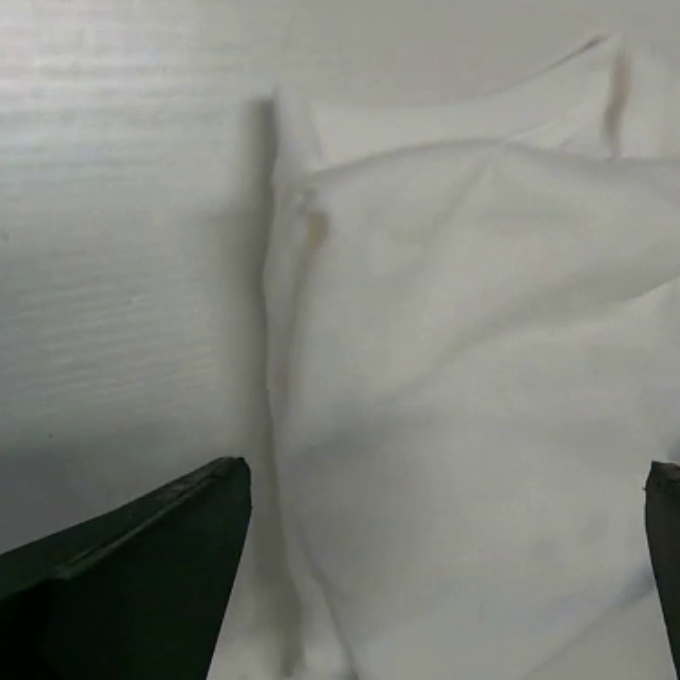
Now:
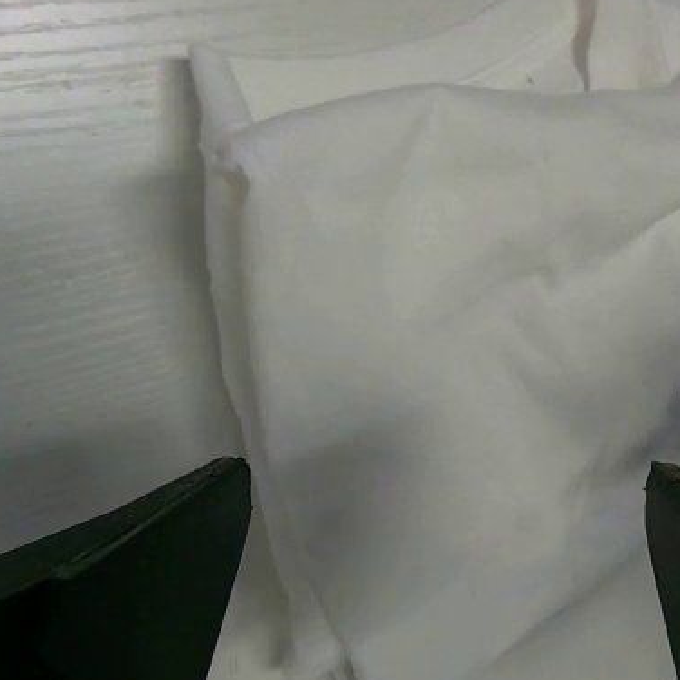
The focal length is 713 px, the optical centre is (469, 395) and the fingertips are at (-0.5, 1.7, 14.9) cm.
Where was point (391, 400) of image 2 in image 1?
[415, 422]
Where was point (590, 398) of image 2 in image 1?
[597, 438]
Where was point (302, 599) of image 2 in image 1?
[314, 608]
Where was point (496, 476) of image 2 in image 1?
[506, 501]
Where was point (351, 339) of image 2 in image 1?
[386, 363]
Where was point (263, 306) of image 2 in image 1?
[310, 328]
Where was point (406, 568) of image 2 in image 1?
[417, 583]
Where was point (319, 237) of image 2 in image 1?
[371, 269]
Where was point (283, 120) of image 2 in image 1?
[351, 161]
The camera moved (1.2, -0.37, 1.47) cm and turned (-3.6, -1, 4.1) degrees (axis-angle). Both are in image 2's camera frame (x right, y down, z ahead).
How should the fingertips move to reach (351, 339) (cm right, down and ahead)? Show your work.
Same point in image 1: (386, 363)
Lens distortion: small
With the camera's turn undone = (386, 363) rotated by (3.6, 1, -4.1) degrees = (395, 324)
Disparity in x = 395 - 351 = 44 px
Pixels from centre = 395 - 469 = -74 px
Depth = (focal length * move right - pixels from centre * move ahead) / disparity = (713 * 1.2 - (-74) * 1.47) / 44 = (855.6 - (-108.78)) / 44 = 964.38 / 44 = 21.9 cm
Right of the camera = (x - centre x) * depth / focal length = (351 - 469) * 21.9 / 713 = -3.6 cm
Down from the camera = (y - centre y) * depth / focal length = (339 - 395) * 21.9 / 713 = -1.7 cm
From the fingertips = (right, down, depth) - fingertips = (-3.6, -1.7, 21.9) - (-0.5, 1.7, 14.9) = (-3.1, -3.4, 7.0) cm
If I closed now, would that point be between the fingertips? no
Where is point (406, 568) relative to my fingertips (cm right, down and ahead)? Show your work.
Same point in image 1: (417, 583)
Lens distortion: small
With the camera's turn undone = (417, 583) rotated by (3.6, 1, -4.1) degrees = (442, 538)
Disparity in x = 442 - 406 = 36 px
Pixels from centre = 442 - 469 = -27 px
Depth = (focal length * move right - pixels from centre * move ahead) / disparity = (713 * 1.2 - (-27) * 1.47) / 36 = (855.6 - (-39.69)) / 36 = 895.29 / 36 = 24.9 cm
Right of the camera = (x - centre x) * depth / focal length = (406 - 469) * 24.9 / 713 = -2.2 cm
Down from the camera = (y - centre y) * depth / focal length = (568 - 395) * 24.9 / 713 = 6.0 cm
From the fingertips = (right, down, depth) - fingertips = (-2.2, 6.0, 24.9) - (-0.5, 1.7, 14.9) = (-1.7, 4.3, 10.0) cm
If I closed now, would that point be between the fingertips? no
